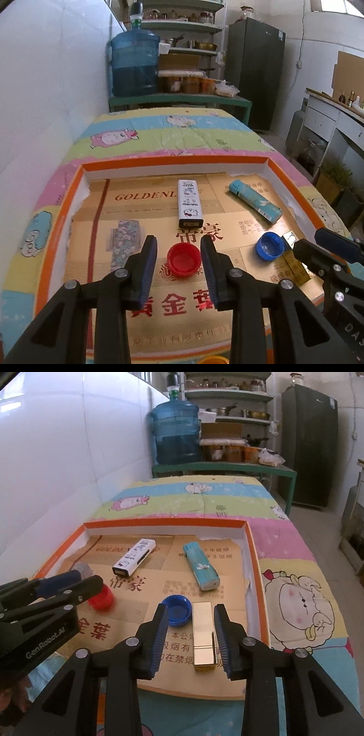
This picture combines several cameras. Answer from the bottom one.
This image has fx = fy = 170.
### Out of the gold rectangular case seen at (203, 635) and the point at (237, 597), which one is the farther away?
The point at (237, 597) is more distant.

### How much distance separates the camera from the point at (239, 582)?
Its depth is about 188 mm.

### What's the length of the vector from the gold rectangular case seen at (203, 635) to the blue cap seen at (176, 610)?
Roughly 42 mm in a straight line.

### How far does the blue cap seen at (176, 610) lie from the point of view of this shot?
I'd say 161 mm.

